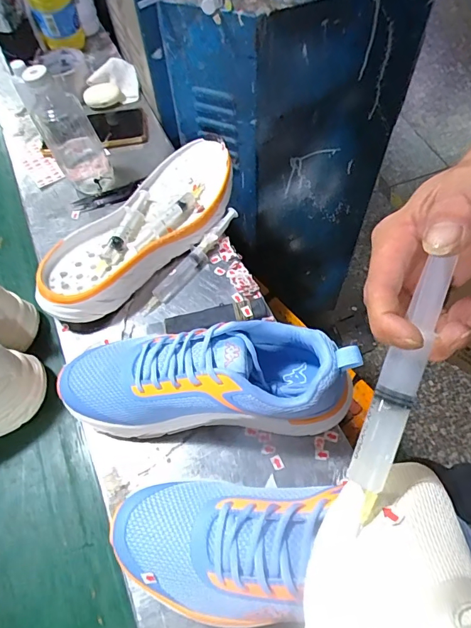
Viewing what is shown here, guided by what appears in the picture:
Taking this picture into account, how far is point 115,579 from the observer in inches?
15.48

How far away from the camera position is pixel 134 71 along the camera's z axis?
0.765 meters

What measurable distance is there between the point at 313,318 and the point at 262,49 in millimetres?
847

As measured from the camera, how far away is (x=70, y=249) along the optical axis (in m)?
0.515

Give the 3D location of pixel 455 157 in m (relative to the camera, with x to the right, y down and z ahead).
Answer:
(0.863, -0.612, 1.652)

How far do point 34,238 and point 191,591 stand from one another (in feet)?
1.586

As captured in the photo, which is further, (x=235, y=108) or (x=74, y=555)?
(x=235, y=108)

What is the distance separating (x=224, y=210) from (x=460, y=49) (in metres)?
2.087

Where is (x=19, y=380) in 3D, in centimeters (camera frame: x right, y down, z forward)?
(-22.7, 7.0, 44.3)

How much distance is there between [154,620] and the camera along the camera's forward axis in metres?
0.358

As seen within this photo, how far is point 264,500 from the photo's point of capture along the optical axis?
0.325 m

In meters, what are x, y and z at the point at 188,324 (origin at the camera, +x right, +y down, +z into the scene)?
(-0.054, 0.012, 0.490)

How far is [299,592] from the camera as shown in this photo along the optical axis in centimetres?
28.3

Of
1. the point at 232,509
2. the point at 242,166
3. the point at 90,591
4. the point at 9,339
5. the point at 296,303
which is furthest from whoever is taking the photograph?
the point at 296,303

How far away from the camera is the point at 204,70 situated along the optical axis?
58.9cm

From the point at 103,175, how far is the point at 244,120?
221 mm

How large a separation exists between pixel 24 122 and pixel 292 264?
0.597 meters

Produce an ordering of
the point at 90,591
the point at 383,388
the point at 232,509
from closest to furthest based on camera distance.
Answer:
the point at 383,388 → the point at 232,509 → the point at 90,591

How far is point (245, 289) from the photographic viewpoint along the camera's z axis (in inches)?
20.02

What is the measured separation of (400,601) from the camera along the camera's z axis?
0.217 metres

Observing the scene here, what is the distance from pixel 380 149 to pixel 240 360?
58.5 centimetres

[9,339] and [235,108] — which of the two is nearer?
[9,339]

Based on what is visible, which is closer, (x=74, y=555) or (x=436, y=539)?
(x=436, y=539)
